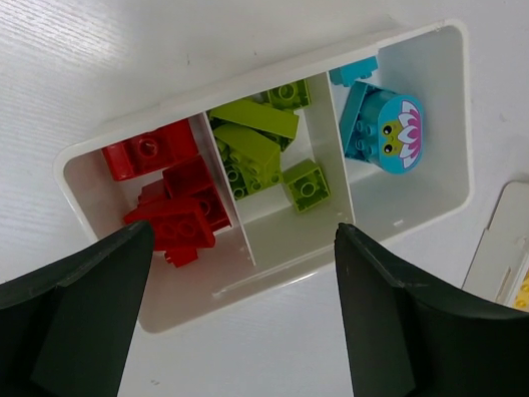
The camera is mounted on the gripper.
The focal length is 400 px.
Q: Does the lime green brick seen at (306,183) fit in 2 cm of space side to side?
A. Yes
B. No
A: B. No
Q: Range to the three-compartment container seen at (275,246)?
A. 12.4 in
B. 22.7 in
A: A. 12.4 in
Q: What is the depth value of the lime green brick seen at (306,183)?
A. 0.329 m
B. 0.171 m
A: A. 0.329 m
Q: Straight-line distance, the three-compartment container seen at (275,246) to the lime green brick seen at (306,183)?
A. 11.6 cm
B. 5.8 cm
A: B. 5.8 cm
